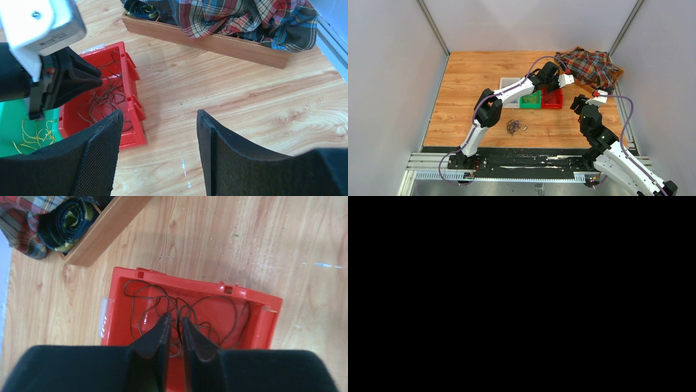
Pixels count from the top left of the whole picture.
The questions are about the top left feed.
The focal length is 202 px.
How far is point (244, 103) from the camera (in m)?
0.34
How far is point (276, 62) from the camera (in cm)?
34.9
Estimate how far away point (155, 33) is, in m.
0.44
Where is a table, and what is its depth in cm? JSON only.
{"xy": [252, 99], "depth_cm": 34.4}
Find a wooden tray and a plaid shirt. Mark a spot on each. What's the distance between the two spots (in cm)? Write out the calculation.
Wooden tray: at (215, 45), depth ≈ 38.5 cm
Plaid shirt: at (234, 5), depth ≈ 31.2 cm
Difference across the image ≈ 4.8 cm
Depth difference = 38.5 - 31.2 = 7.3 cm
Straight-line distance = √(difference across the image² + depth difference²) = √(4.8² + 7.3²) = 8.7 cm
